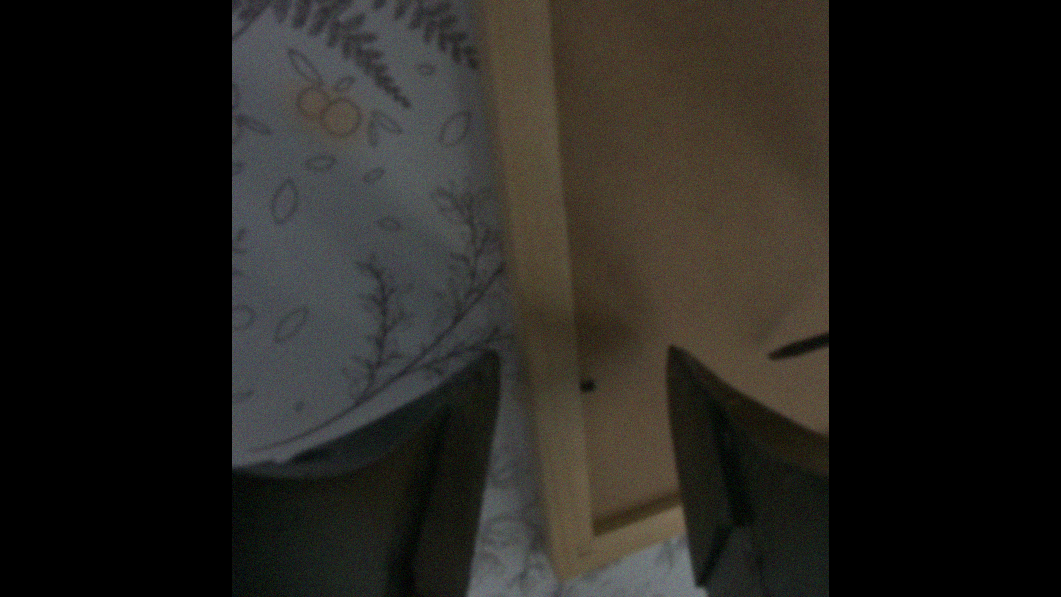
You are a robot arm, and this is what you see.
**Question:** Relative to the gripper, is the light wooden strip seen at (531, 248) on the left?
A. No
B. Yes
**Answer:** B

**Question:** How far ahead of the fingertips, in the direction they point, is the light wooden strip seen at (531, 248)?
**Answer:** 0.013 m.

